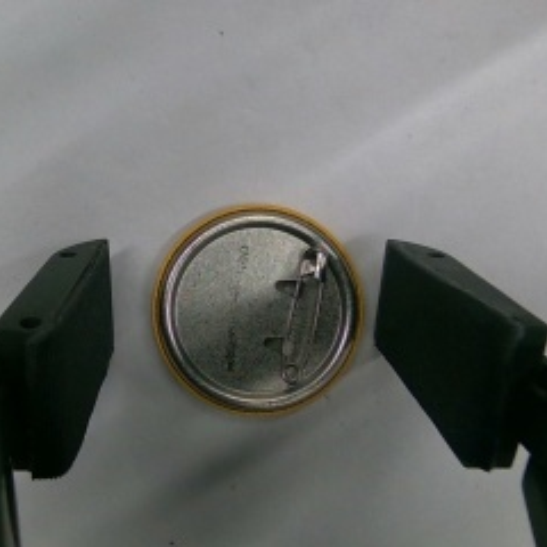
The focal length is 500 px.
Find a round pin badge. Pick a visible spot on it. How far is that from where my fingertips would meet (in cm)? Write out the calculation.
Where the fingertips would meet: pixel (258, 282), depth ≈ 11.2 cm
Round pin badge: pixel (256, 290), depth ≈ 10.5 cm
Ahead = object depth - fingertip depth = 10.5 - 11.2 = -0.7 cm
Right of the fingertips ≈ -0.1 cm
Down from the fingertips ≈ 0.2 cm
Distance = sqrt(ahead^2 + right^2 + down^2) = sqrt((-0.7)^2 + (-0.1)^2 + 0.2^2) = 0.7 cm
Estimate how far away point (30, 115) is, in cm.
10.6
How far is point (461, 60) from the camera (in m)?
0.107
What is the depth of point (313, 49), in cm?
10.7
